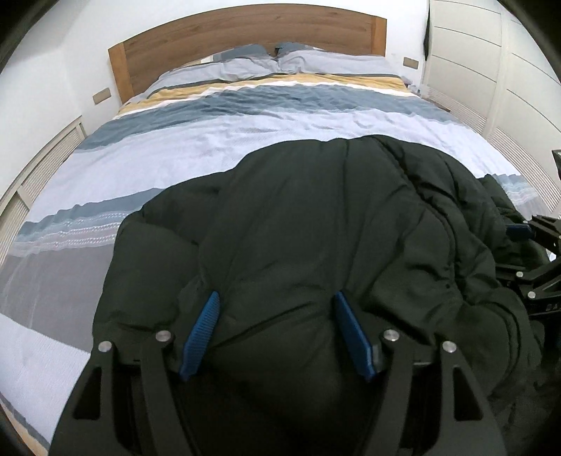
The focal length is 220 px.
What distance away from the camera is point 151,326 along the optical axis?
99 mm

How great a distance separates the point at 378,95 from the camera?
656mm

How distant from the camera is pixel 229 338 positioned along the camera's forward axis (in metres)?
0.10

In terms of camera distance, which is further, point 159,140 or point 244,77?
point 244,77

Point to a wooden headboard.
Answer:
[245,31]

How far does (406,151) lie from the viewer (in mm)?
146

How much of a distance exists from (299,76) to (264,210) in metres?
0.98

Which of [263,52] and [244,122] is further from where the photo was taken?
[263,52]

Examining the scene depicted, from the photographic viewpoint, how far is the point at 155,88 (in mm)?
820

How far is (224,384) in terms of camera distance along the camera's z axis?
0.271 feet

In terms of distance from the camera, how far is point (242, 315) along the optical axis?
0.10 metres

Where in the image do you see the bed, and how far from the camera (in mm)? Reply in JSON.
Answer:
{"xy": [245, 140], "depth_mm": 394}

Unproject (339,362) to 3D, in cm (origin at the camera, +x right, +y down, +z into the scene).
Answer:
(3.0, 6.0, 8.7)

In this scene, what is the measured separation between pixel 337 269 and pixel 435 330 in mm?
70

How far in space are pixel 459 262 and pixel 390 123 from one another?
0.49 metres

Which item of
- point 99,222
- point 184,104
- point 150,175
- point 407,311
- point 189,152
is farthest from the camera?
point 184,104

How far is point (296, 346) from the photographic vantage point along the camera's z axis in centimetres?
9.3

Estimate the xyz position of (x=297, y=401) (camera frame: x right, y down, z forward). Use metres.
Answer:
(0.009, 0.076, 0.077)

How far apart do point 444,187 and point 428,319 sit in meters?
0.10

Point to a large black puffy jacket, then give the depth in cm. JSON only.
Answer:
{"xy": [315, 228], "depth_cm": 12.4}
